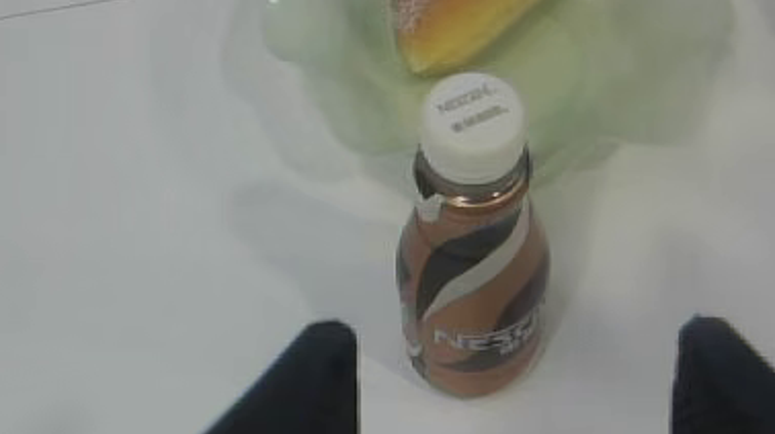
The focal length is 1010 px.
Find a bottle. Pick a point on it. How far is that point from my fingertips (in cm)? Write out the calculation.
Where the fingertips would meet: pixel (517, 391), depth ≈ 12.0 cm
Bottle: pixel (472, 263), depth ≈ 33.4 cm
Forward = object depth - fingertip depth = 33.4 - 12.0 = 21.4 cm
Right of the fingertips ≈ -1.1 cm
Down from the fingertips ≈ 1.4 cm
Total distance = sqrt(forward^2 + right^2 + down^2) = sqrt(21.4^2 + (-1.1)^2 + 1.4^2) = 21.5 cm
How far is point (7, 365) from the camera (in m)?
0.421
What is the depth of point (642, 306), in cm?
44.3
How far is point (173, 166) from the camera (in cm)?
48.0
